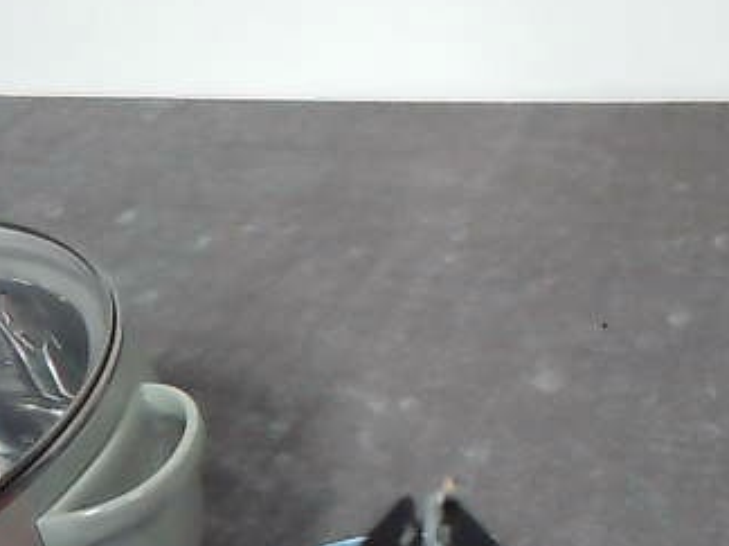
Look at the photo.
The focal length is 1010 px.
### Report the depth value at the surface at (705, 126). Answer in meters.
0.728 m

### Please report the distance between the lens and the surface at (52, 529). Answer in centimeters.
33.2 cm

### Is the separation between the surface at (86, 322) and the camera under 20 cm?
no

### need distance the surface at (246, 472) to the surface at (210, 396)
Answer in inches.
2.7 in

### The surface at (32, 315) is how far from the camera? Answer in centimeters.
46.1 cm

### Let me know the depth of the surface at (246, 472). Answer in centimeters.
50.8 cm

